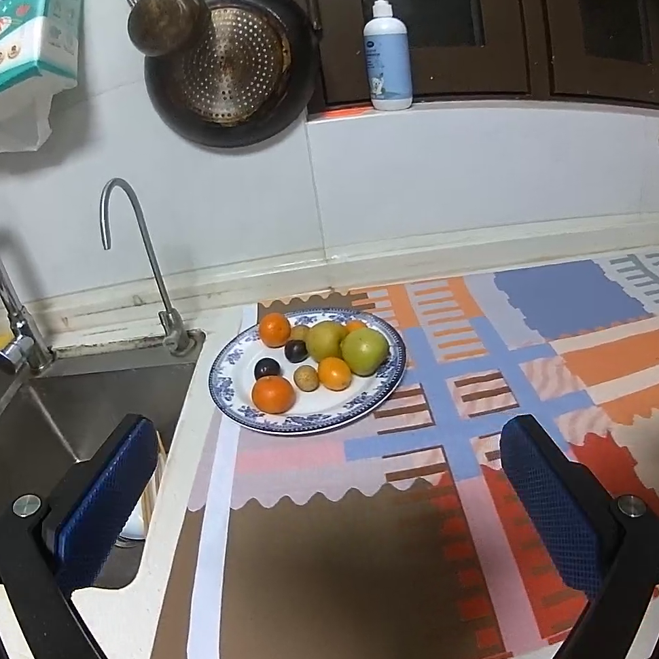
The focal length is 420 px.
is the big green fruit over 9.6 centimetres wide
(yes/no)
no

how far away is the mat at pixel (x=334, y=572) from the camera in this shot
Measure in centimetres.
25.1 centimetres

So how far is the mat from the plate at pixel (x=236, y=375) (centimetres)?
25.8 centimetres

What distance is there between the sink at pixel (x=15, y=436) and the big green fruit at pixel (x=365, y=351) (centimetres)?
48.2 centimetres

